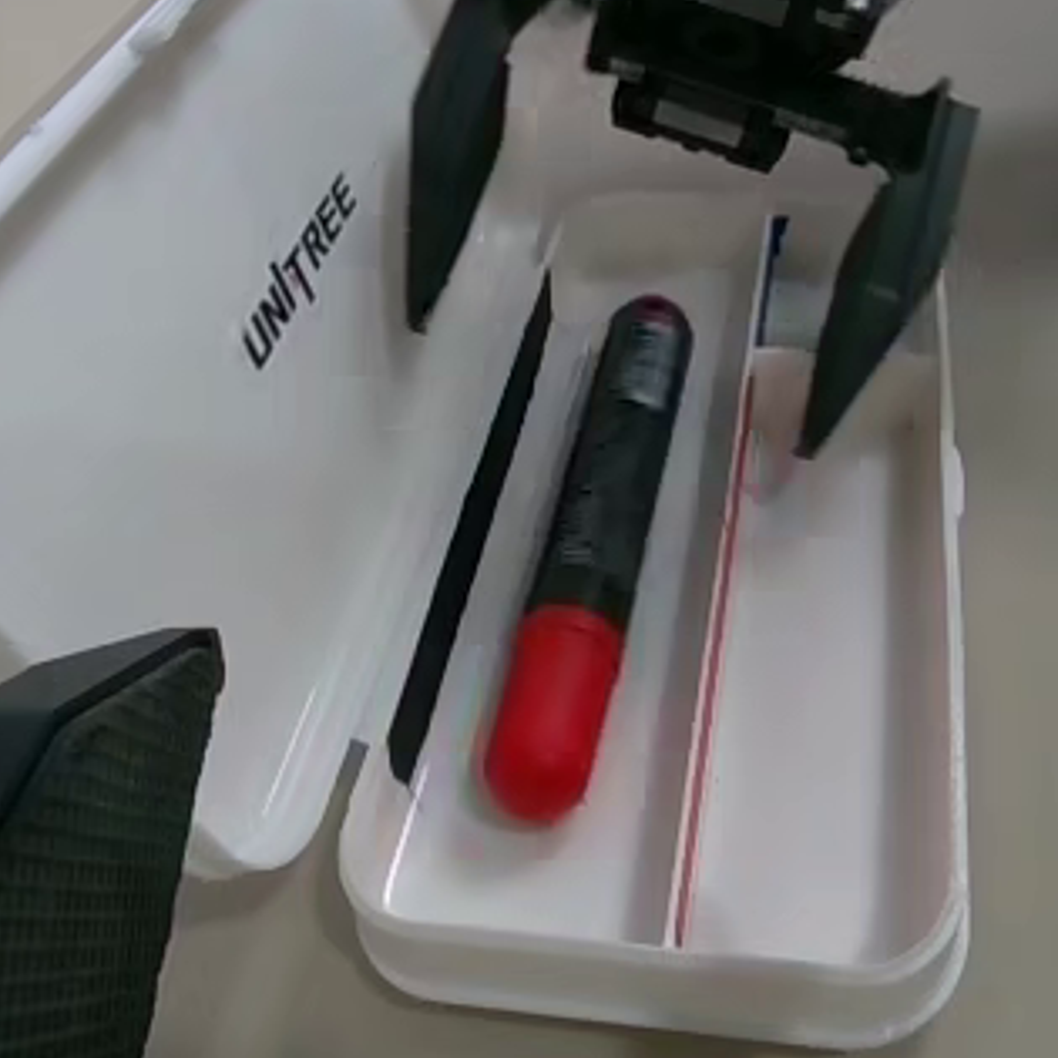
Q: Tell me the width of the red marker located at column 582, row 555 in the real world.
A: 1.7 cm
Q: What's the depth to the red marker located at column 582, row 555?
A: 22.9 cm
